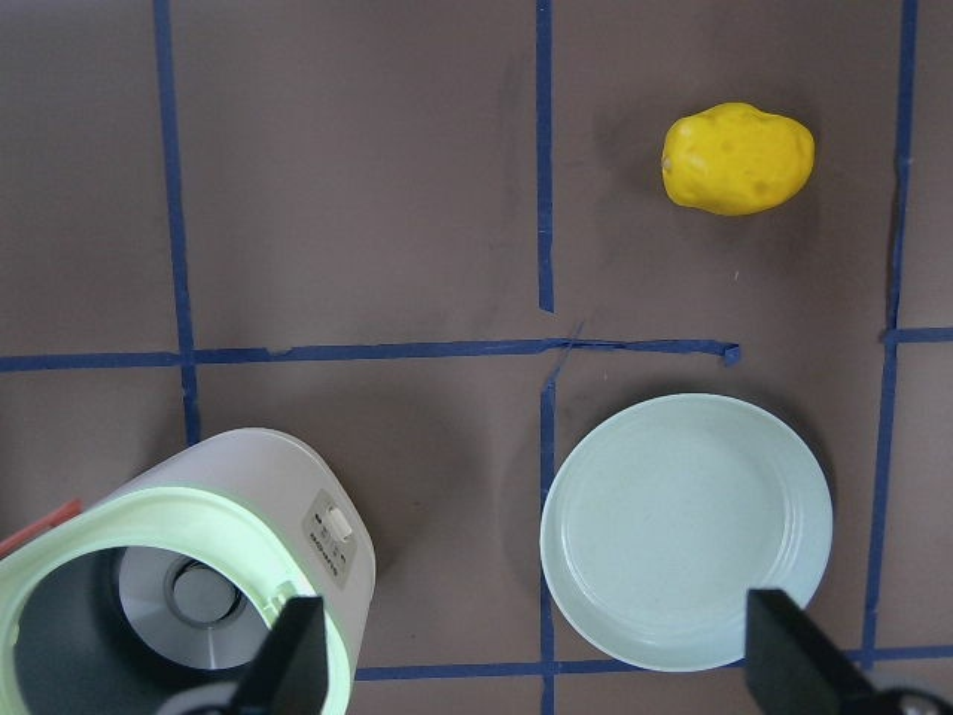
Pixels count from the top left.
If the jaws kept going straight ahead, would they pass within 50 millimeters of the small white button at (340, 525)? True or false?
False.

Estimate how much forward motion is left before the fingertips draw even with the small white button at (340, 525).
25.0 centimeters in the pointing direction.

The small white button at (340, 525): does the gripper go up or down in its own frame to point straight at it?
Shift down.

